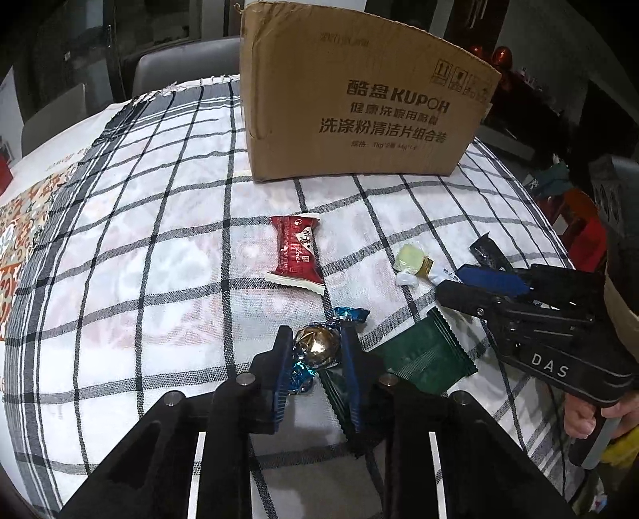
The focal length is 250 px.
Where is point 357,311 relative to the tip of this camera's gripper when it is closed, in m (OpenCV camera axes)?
(0.024, -0.012, 0.008)

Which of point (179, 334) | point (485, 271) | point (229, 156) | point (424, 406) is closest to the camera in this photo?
point (424, 406)

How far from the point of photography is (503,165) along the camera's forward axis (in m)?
0.328

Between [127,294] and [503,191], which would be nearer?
[127,294]

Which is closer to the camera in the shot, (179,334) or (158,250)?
(179,334)

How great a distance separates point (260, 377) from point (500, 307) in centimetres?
12.3

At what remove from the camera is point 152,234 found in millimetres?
161

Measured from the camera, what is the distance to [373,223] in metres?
0.193

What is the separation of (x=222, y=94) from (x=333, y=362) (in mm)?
462

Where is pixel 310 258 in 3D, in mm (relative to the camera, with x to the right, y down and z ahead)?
(-4, -8, 147)

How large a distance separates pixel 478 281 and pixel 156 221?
257 millimetres

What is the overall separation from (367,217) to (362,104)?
0.093 metres

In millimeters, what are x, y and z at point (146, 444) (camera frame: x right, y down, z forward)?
(-49, 51, 45)

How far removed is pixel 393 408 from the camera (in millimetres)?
65

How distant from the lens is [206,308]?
0.139 m

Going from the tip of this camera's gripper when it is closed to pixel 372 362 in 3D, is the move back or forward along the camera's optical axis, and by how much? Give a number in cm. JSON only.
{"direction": "back", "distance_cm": 4.1}

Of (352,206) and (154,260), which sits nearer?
(154,260)

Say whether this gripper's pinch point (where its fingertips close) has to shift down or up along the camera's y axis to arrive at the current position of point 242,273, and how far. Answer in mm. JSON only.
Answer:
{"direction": "up", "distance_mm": 33}

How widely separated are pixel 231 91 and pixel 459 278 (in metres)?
0.467

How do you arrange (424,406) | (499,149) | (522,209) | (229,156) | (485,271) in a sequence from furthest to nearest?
1. (499,149)
2. (522,209)
3. (229,156)
4. (485,271)
5. (424,406)

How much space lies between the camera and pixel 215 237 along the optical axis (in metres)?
0.167

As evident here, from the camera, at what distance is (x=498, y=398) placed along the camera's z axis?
125 mm

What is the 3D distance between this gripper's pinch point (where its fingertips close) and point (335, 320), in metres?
0.015

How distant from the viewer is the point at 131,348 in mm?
116

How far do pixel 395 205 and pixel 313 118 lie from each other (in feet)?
0.346

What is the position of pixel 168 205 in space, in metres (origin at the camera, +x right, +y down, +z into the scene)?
(-0.128, -0.057, 0.179)

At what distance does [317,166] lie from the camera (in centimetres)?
20.2
